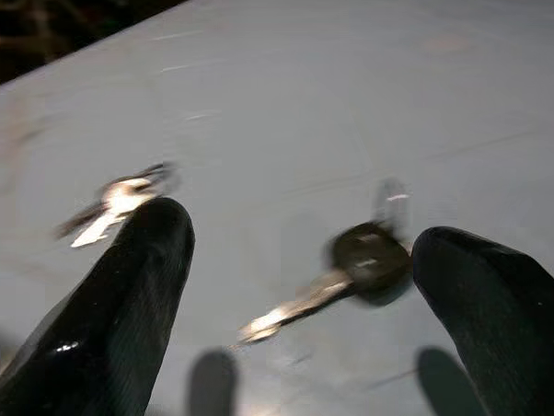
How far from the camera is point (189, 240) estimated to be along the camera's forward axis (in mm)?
100

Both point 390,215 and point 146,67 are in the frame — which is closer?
point 390,215

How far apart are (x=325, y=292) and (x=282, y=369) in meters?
0.04

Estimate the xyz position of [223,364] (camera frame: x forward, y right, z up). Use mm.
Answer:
(137, -20, -58)

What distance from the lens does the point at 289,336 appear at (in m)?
0.14

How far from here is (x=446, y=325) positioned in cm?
9.0

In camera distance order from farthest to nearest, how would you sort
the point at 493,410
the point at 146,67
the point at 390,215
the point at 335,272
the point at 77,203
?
the point at 146,67
the point at 77,203
the point at 390,215
the point at 335,272
the point at 493,410

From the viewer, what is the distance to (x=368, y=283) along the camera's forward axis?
6.00 inches

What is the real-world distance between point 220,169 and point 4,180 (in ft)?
0.47

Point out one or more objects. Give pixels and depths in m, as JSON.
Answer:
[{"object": "single dark-headed key", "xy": [360, 261], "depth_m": 0.158}]

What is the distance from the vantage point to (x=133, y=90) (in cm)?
34.0

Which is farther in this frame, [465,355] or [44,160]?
[44,160]

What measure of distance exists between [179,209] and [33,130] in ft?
0.87

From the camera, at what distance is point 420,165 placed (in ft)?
0.72

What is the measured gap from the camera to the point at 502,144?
0.756ft

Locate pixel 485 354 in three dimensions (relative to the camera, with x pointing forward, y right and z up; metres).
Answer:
(0.074, 0.043, -0.030)

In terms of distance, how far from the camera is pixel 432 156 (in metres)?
0.23

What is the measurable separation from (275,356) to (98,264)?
0.281 ft
